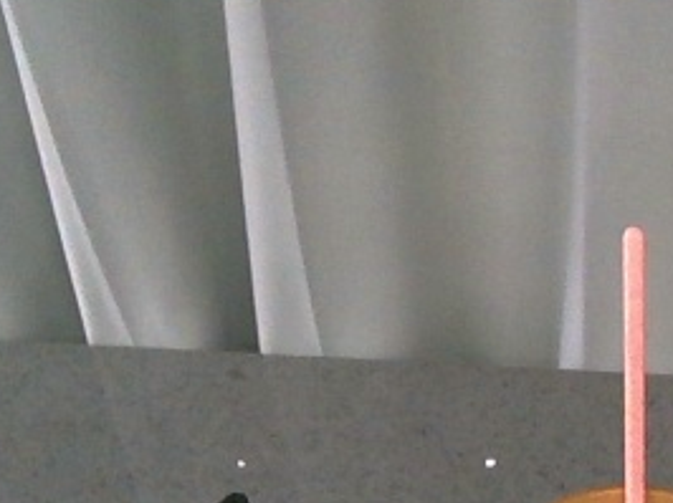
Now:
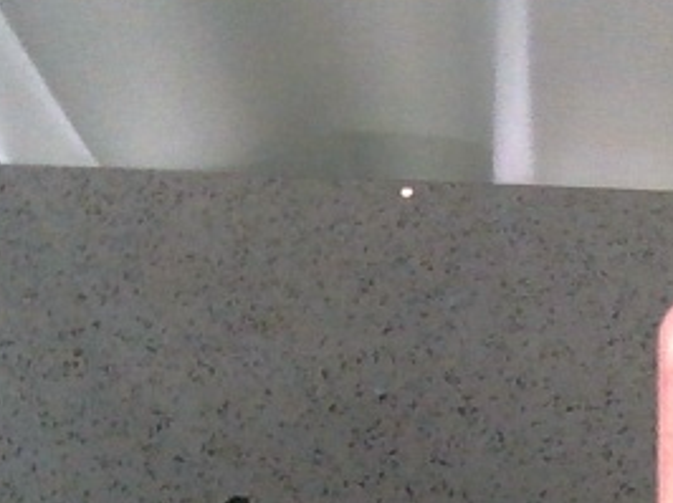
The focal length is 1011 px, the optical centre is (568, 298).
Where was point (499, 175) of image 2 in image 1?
[562, 362]
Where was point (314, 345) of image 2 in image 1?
[454, 441]
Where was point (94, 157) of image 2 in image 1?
[321, 348]
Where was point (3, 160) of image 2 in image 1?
[264, 351]
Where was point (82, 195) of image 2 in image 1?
[313, 370]
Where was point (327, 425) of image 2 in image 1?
[463, 477]
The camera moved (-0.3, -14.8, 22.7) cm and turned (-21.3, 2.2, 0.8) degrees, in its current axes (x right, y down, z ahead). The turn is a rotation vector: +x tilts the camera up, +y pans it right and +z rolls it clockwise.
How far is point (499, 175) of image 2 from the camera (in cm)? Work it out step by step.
In image 1: (562, 362)
Lens distortion: small
Without the rotation = (562, 362) rotated by (21.3, -2.2, -0.8) degrees = (520, -24)
Disparity in y = -24 - 175 = -199 px
Pixels from centre = -24 - 298 = -322 px
Depth = (focal length * move down - pixels from centre * move ahead) / disparity = (1011 * (-14.8) - (-322) * 22.7) / (-199) = (-14962.8 - (-7309.4)) / (-199) = -7653.4 / (-199) = 38.5 cm
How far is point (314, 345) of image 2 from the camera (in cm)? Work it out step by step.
In image 1: (454, 441)
Lens distortion: small
Without the rotation = (454, 441) rotated by (21.3, -2.2, -0.8) degrees = (411, 62)
Disparity in y = 62 - 345 = -283 px
Pixels from centre = 62 - 298 = -236 px
Depth = (focal length * move down - pixels from centre * move ahead) / disparity = (1011 * (-14.8) - (-236) * 22.7) / (-283) = (-14962.8 - (-5357.2)) / (-283) = -9605.6 / (-283) = 33.9 cm
